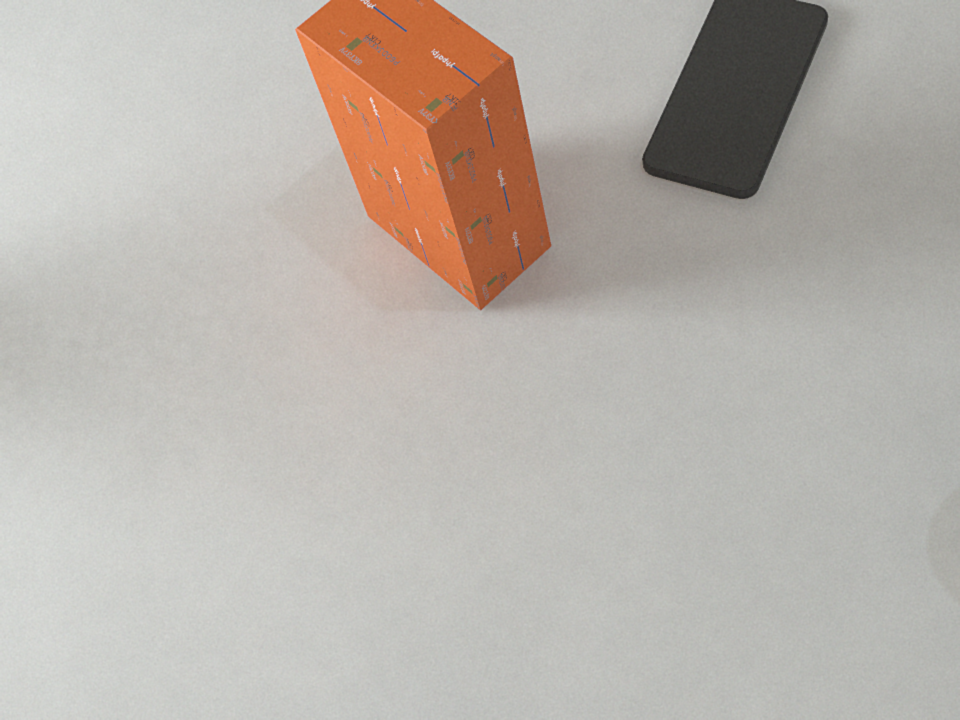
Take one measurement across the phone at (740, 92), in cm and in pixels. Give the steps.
Real span ≈ 7.6 cm
Edge pixels: (683, 68), (789, 113)
Apparent span = √((789 − 683)² + (113 − 68)²) = 115 px
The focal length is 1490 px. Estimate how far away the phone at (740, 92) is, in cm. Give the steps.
Depth = focal length × real span ÷ apparent span = 1490 × 7.6 ÷ 115 = 98.5 cm
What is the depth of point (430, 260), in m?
0.921
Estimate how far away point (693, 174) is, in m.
0.929
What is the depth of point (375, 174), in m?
0.880
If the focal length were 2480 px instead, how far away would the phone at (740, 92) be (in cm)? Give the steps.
Depth = focal length × real span ÷ apparent span = 2480 × 7.6 ÷ 115 = 163.9 cm
